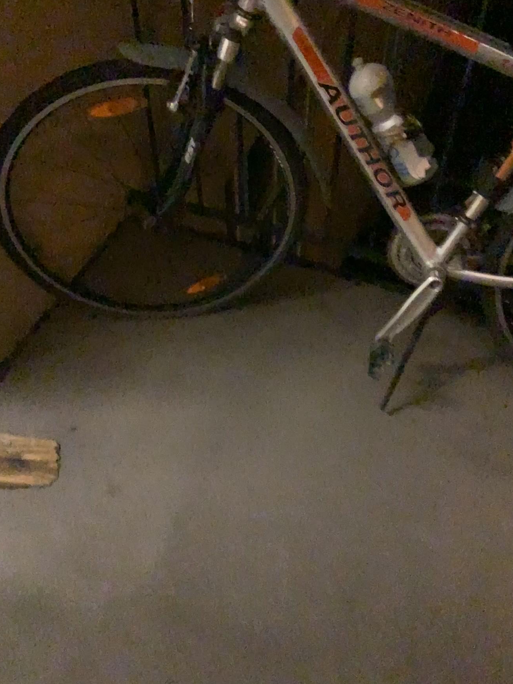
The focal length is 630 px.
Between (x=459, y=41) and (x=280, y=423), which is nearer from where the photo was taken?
(x=459, y=41)

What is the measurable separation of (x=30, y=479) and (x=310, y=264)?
90 cm

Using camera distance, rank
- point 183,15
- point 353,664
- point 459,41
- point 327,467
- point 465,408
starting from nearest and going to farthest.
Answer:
point 459,41 < point 353,664 < point 327,467 < point 465,408 < point 183,15

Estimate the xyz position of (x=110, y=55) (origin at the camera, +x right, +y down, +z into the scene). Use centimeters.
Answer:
(-36, -71, 152)

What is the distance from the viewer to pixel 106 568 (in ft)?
3.94

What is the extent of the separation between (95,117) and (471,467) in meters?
1.26

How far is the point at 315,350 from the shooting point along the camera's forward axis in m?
1.54

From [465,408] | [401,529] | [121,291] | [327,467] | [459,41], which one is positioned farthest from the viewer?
[121,291]

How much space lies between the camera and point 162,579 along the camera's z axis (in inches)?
46.8

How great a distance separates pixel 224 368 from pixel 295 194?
444 mm

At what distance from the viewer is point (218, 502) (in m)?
1.29

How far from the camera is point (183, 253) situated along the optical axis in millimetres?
1771

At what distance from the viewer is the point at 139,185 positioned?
1.85 m

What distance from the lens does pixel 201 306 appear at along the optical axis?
1628mm

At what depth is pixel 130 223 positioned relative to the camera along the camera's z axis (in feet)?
6.05

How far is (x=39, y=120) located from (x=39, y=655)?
1.00 meters

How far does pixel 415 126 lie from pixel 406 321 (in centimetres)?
41

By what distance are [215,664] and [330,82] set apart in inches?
41.6

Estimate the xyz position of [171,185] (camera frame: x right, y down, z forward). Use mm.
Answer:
(-179, -331, 1309)

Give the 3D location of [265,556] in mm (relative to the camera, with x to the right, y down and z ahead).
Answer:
(18, 411, 1216)

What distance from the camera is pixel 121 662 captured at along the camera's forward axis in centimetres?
110

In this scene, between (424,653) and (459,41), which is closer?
(459,41)

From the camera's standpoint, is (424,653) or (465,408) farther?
(465,408)
